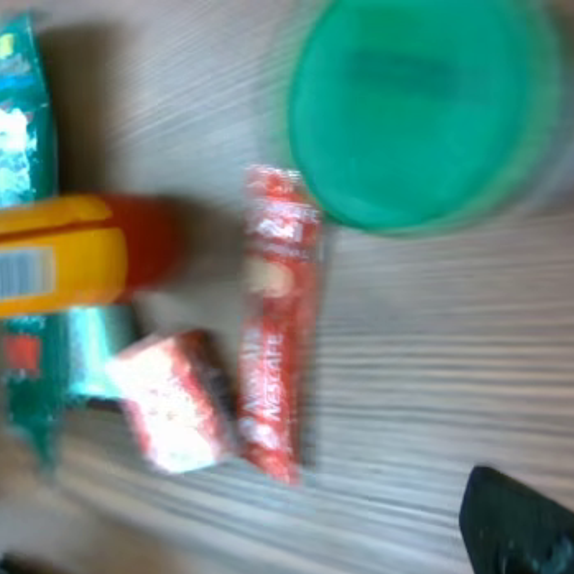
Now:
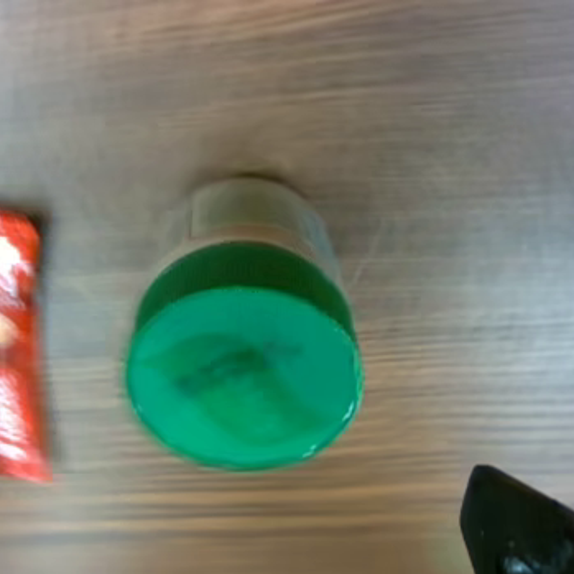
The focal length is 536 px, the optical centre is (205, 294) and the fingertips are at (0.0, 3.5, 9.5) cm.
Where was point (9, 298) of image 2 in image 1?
[291, 247]
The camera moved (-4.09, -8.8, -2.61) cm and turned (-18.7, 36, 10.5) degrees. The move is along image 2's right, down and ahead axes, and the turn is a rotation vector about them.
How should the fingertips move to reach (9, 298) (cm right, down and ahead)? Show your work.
Same point in image 1: (291, 247)
Lens distortion: small
Corrected for the turn = (291, 247) rotated by (18.7, -36, -10.5) degrees = (-111, 53)
Shift in y = 53 - 298 = -245 px
Pixels from centre = 53 - 294 = -241 px
Depth = (focal length × move down - pixels from centre × move ahead) / shift = (536 × (-8.8) - (-241) × (-2.61)) / (-245) = (-4716.8 - 629.01) / (-245) = -5345.81 / (-245) = 21.8 cm
Right of the camera = (x - centre x) × depth / focal length = (9 - 205) × 21.8 / 536 = -8.0 cm
Down from the camera = (y - centre y) × depth / focal length = (298 - 294) × 21.8 / 536 = 0.2 cm
Offset = (right, down, depth) - fingertips = (-8.0, 0.2, 21.8) - (0.0, 3.5, 9.5) = (-8.0, -3.3, 12.3) cm
If I closed now, would that point be between the fingertips? no
